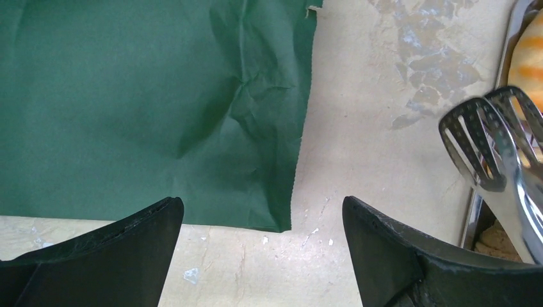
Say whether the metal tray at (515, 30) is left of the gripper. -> no
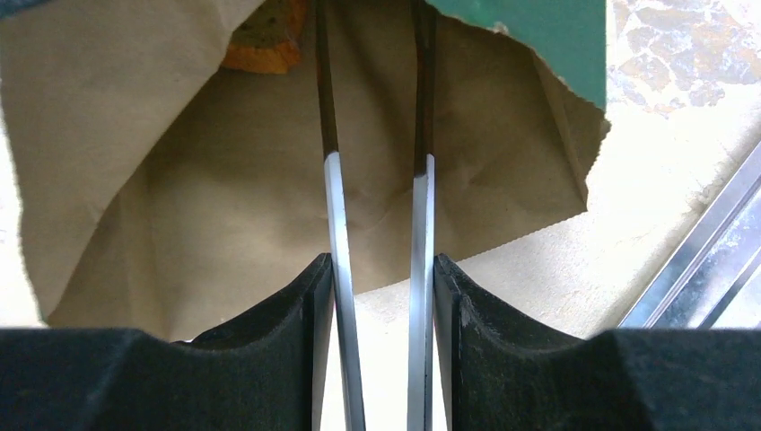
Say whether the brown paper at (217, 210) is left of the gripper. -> yes
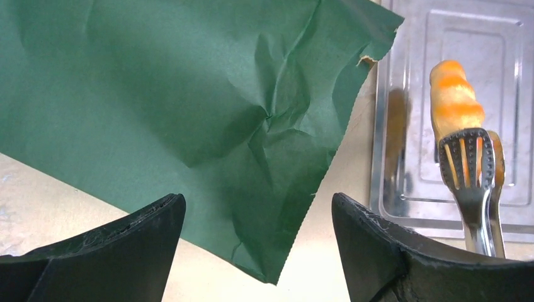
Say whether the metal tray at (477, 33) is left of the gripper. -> no
